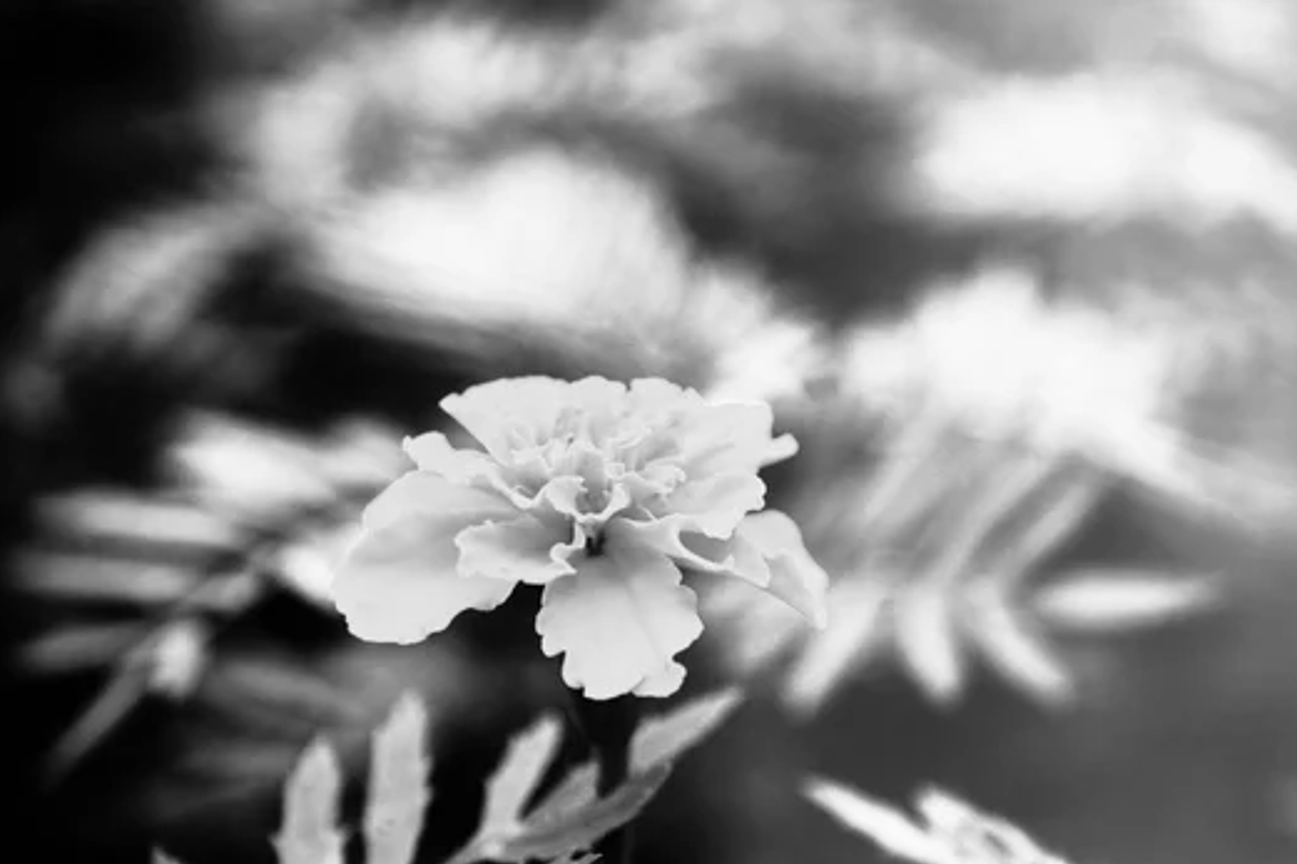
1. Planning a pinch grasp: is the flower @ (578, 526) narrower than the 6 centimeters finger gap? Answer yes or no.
yes
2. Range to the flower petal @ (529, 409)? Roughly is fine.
21 centimeters
